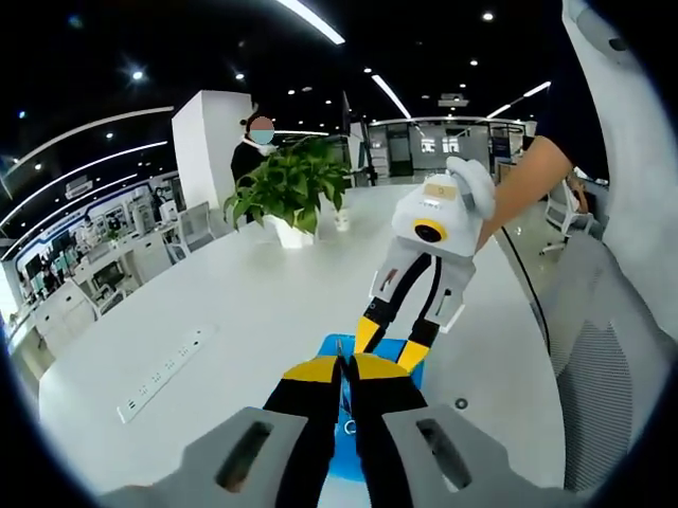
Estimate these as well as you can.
Quick one: pixel column 499, row 322 or pixel column 434, row 219, which is farther out from the camera?

Pixel column 499, row 322

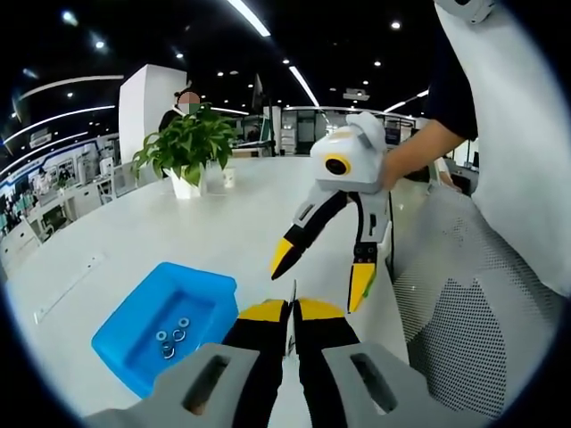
Quick one: pixel column 365, row 260 or pixel column 302, row 147, which is farther out from the camera?

Pixel column 302, row 147

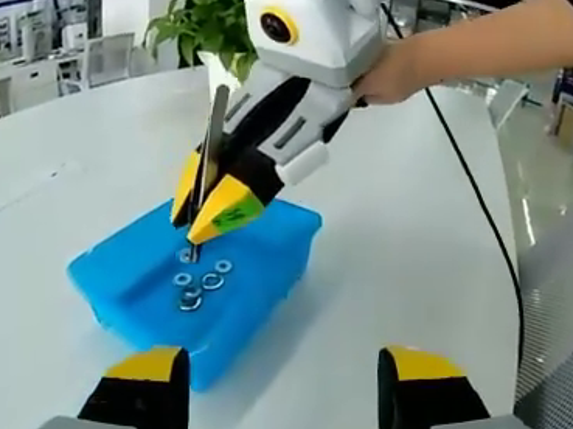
Quick one: pixel column 255, row 122 or pixel column 64, row 159, which is farther out from the camera?

Pixel column 64, row 159

